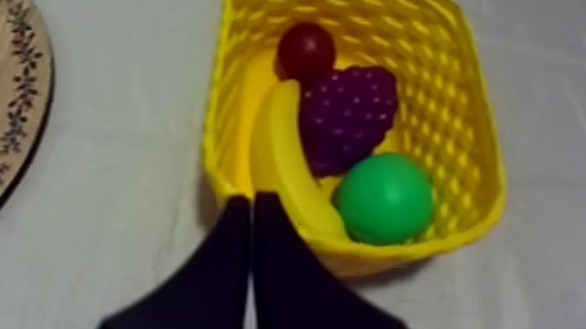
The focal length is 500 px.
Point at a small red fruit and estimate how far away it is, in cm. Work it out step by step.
Pixel: (306, 46)
Endpoints: (278, 59), (333, 43)
Span in pixels = √((333 - 278)² + (59 - 43)²) = 57 px
Real span ≈ 4.5 cm
Distance = focal length · real span / span in pixels = 500 · 4.5 / 57 = 39.5 cm
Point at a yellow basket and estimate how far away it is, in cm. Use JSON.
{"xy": [395, 24], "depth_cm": 38.6}
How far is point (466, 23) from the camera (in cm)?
33.4
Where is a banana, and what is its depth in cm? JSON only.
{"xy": [279, 167], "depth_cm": 31.6}
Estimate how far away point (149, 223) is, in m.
0.315
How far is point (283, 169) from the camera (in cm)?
31.5
